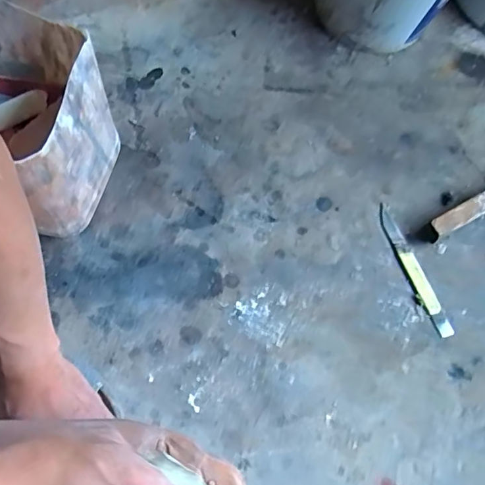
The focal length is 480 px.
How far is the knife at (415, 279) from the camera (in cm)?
59.6
